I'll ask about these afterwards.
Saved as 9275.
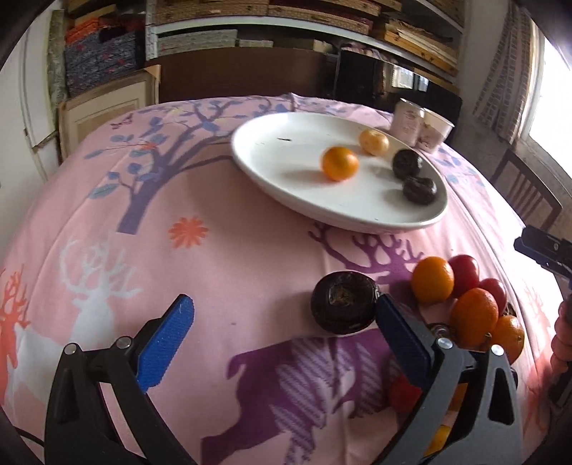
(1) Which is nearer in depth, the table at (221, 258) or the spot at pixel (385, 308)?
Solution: The spot at pixel (385, 308).
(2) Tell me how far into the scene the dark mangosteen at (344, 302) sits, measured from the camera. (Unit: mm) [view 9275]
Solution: Maybe 110 mm.
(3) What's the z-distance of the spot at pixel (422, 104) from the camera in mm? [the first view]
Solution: It's about 1035 mm away.
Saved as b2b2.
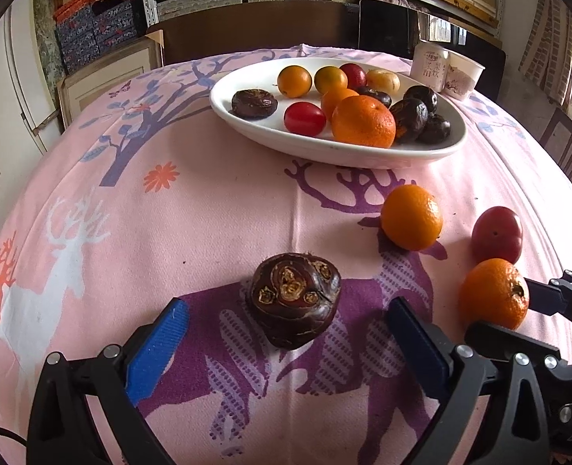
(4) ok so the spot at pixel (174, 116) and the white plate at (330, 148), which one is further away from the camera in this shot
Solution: the spot at pixel (174, 116)
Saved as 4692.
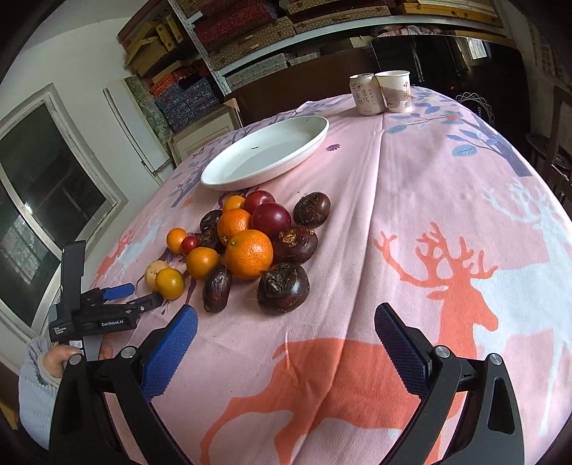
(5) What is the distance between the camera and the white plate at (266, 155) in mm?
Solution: About 406 mm.
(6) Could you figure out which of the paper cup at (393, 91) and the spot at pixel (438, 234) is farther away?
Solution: I think the paper cup at (393, 91).
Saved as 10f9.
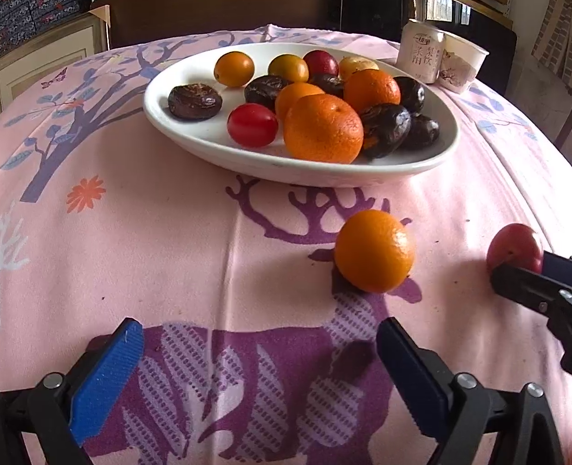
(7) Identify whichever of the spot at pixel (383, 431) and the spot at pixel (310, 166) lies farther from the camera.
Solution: The spot at pixel (310, 166) is more distant.
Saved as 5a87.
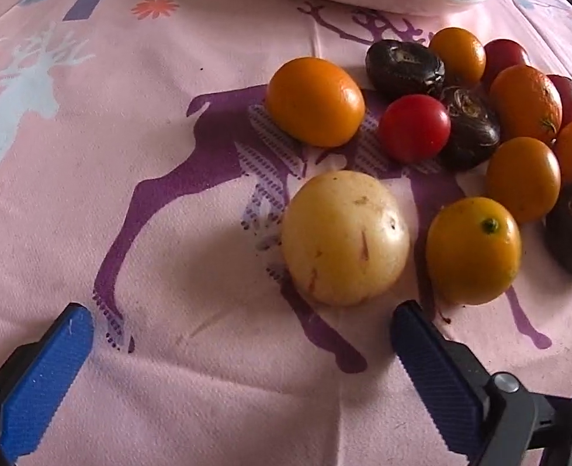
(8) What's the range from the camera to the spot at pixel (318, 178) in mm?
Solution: 111 mm.
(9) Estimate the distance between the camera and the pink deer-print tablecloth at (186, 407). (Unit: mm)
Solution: Maybe 97 mm.
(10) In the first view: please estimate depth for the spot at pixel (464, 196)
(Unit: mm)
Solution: Estimated at 267 mm.
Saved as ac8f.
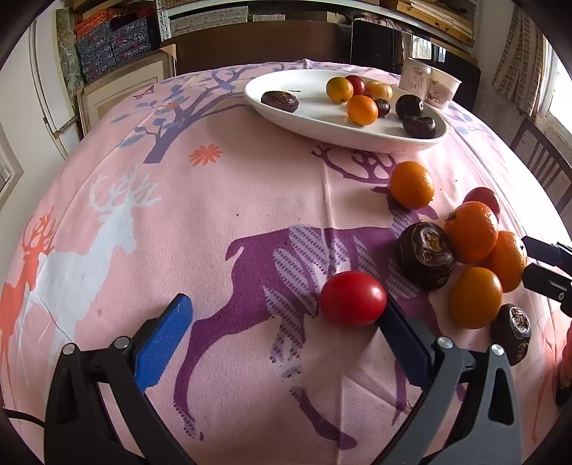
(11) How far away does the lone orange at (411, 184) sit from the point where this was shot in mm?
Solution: It's 131 mm away.
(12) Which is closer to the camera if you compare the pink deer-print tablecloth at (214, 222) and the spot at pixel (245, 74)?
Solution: The pink deer-print tablecloth at (214, 222), by the look of it.
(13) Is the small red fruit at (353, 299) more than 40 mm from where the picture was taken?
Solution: Yep.
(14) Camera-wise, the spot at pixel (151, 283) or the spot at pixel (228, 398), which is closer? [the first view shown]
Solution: It's the spot at pixel (228, 398).
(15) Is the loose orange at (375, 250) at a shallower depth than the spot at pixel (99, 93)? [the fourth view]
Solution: Yep.
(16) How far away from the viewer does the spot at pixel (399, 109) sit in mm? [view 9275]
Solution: Estimated at 331 mm.
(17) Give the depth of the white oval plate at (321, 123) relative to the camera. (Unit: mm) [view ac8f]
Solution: Somewhere near 151 mm.
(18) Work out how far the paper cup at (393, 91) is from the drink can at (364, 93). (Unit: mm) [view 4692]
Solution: It's about 61 mm.
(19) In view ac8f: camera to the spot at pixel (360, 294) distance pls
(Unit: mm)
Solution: I'd say 90 mm.
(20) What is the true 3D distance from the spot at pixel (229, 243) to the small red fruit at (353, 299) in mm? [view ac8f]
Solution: roughly 80 mm
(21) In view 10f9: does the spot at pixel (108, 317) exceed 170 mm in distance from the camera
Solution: Nope.
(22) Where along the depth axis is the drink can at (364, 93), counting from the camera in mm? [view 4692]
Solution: Estimated at 346 mm.
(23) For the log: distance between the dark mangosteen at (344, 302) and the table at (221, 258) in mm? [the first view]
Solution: Just about 89 mm.
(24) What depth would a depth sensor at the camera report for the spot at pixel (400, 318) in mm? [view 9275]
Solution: The camera is 84 mm from the spot at pixel (400, 318).
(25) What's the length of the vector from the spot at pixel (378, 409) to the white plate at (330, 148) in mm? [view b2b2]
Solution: About 136 mm, straight-line.
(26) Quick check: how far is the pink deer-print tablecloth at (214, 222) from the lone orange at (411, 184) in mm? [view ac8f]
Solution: 138 mm or so.
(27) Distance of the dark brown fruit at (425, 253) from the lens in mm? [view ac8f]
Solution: 108 mm or so.
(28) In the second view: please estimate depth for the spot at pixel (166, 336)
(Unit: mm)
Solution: 85 mm, roughly.
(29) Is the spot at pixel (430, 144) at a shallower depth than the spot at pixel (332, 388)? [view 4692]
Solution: Nope.
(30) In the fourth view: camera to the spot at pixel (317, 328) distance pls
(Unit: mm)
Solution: Estimated at 118 mm.
